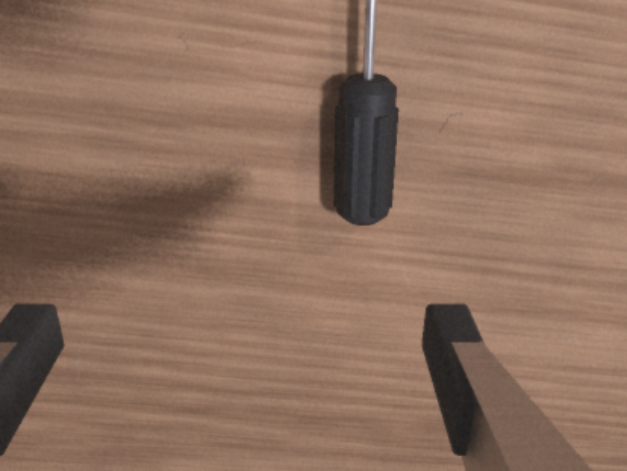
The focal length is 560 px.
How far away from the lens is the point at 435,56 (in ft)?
0.600

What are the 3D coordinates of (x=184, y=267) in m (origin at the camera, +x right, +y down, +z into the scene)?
(-0.050, 0.012, 0.220)

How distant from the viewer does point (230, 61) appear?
180mm

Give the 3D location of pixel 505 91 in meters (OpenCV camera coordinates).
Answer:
(0.066, -0.050, 0.191)

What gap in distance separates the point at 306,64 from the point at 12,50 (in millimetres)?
94

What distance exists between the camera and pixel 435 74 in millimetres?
186

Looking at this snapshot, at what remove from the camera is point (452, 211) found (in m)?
0.214

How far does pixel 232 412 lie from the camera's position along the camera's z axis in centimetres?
26.2

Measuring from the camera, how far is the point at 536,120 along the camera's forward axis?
7.75 inches

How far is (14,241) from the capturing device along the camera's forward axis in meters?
0.210

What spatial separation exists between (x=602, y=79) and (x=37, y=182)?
201 millimetres

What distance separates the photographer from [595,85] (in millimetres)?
191

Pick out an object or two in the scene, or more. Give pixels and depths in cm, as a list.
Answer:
- screwdriver (367, 102): 17.0 cm
